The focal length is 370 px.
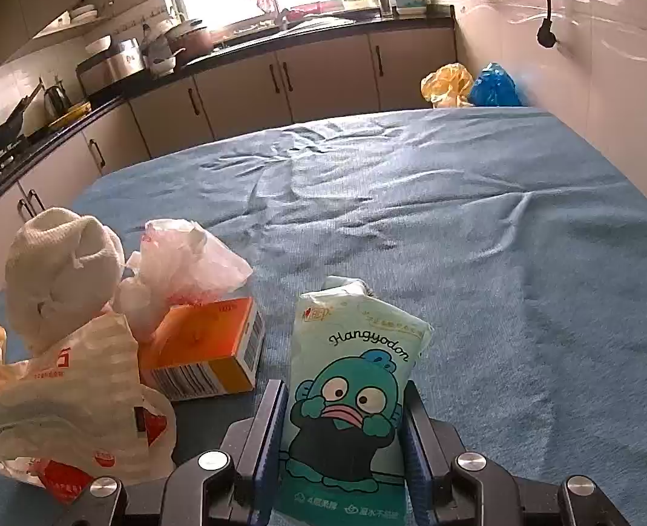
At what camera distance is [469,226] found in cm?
24.5

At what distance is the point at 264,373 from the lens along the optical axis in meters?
0.18

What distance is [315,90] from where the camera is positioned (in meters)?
1.39

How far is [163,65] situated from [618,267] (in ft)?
6.00

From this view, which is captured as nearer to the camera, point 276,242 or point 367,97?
point 276,242

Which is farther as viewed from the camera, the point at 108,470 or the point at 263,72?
the point at 263,72

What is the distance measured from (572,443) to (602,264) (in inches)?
5.10

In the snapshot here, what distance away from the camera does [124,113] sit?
4.652ft

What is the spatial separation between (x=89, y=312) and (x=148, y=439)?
0.194 feet

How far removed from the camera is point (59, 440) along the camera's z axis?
112 millimetres

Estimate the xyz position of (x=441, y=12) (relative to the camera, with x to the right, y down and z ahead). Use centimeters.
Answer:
(45.8, -102.3, 119.3)

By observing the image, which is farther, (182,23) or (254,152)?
(182,23)

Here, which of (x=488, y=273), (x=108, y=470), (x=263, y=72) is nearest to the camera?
(x=108, y=470)

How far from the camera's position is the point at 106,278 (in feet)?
0.46

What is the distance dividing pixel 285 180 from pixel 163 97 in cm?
144.5

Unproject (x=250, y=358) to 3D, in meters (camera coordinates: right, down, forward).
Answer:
(-0.036, 0.046, 0.173)

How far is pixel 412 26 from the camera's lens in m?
1.19

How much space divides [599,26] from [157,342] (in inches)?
25.90

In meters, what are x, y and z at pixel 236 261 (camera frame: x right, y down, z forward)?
(-0.046, -0.001, 0.194)

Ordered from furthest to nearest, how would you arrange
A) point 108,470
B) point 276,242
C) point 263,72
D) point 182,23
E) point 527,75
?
point 182,23, point 263,72, point 527,75, point 276,242, point 108,470

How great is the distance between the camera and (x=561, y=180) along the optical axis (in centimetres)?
27.2

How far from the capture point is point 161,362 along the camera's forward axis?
0.17 meters

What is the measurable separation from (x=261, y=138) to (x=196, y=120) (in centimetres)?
124.4
